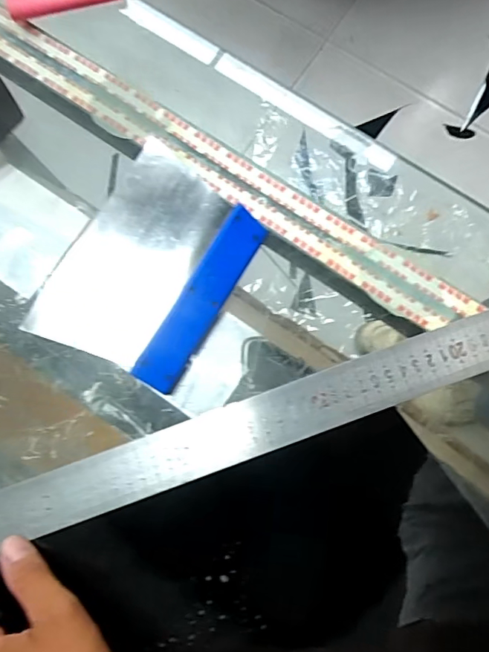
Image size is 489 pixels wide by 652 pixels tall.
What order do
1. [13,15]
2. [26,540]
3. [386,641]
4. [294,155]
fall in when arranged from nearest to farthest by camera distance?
[26,540]
[13,15]
[386,641]
[294,155]

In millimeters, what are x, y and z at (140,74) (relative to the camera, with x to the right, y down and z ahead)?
(-271, -658, 1236)

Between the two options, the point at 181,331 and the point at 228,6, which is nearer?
the point at 181,331

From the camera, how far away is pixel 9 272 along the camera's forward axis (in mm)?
753

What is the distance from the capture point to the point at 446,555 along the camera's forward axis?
0.560 metres

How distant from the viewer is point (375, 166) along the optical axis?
128.8 cm

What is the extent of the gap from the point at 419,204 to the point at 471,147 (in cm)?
24.3

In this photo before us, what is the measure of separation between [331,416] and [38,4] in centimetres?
39.2

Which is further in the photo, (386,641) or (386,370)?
(386,641)

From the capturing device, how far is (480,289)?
1.217m

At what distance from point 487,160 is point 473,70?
33.9 centimetres

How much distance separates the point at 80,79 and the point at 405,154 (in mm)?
1107

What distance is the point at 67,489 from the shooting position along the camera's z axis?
1.054ft

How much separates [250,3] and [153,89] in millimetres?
444

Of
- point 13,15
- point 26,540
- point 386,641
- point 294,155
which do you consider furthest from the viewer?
point 294,155

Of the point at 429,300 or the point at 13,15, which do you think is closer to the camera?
the point at 429,300

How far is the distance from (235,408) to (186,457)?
4.7cm

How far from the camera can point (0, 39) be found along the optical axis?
1.259 ft

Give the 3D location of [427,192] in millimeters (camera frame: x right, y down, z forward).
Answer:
(486, -354, 1254)

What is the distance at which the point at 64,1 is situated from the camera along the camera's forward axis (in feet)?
1.227

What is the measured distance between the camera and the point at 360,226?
1.272 m

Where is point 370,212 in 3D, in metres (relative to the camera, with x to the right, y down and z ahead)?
(0.338, -0.306, 1.270)

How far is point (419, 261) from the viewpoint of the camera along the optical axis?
4.072 ft
